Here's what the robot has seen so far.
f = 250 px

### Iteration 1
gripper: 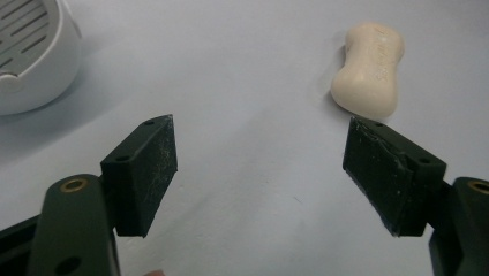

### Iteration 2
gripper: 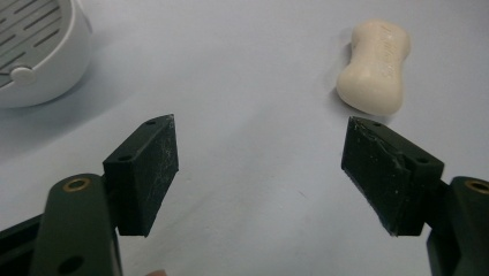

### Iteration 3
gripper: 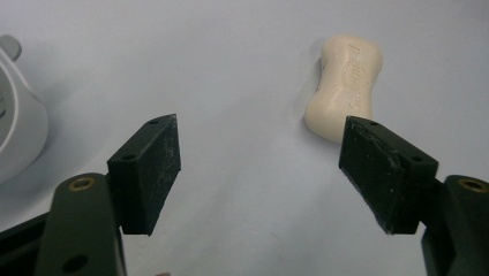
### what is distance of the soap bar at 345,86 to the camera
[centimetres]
18.2cm

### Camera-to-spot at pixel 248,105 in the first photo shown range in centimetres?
19.3cm

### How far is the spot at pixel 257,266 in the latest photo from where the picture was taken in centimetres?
16.7cm

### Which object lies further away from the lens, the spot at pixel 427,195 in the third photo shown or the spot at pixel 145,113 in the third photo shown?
the spot at pixel 145,113 in the third photo shown

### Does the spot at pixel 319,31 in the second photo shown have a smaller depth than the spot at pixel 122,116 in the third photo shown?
no

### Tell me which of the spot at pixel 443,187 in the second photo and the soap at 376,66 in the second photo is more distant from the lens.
the soap at 376,66 in the second photo

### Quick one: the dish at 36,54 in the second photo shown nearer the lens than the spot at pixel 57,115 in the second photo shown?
yes

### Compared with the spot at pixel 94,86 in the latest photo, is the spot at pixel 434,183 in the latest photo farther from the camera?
no

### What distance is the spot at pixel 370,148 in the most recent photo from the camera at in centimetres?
8.6cm

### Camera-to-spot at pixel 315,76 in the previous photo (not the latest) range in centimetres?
21.4cm

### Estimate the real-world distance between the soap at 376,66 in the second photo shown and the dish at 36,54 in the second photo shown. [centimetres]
22.2cm

